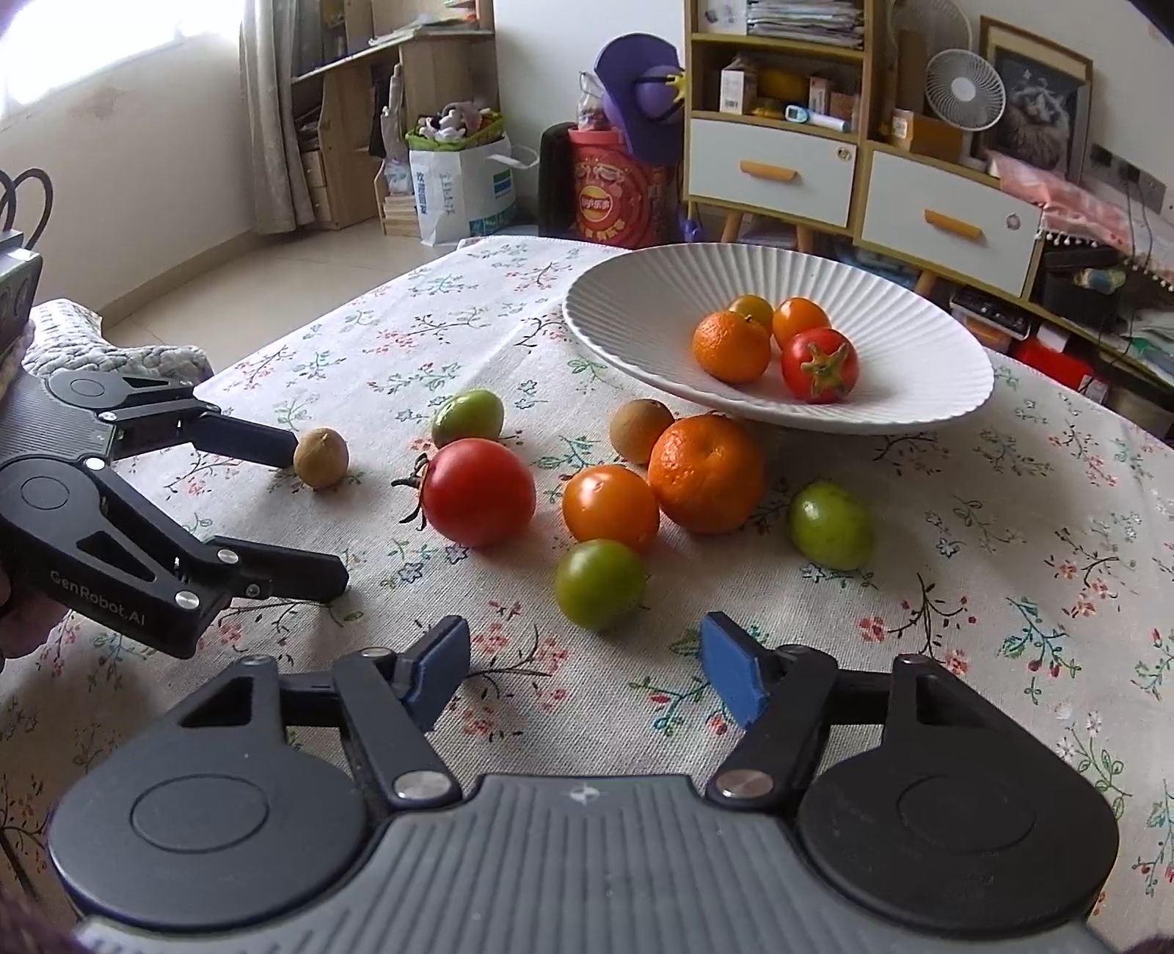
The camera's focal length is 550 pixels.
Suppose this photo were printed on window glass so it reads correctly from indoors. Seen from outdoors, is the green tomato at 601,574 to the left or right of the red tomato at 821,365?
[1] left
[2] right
2

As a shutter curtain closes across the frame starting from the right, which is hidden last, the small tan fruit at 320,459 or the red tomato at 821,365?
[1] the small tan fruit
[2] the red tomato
1

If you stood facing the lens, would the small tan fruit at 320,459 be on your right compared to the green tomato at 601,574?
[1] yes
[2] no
1

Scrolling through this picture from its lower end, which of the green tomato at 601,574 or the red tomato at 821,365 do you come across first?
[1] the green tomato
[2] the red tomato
1

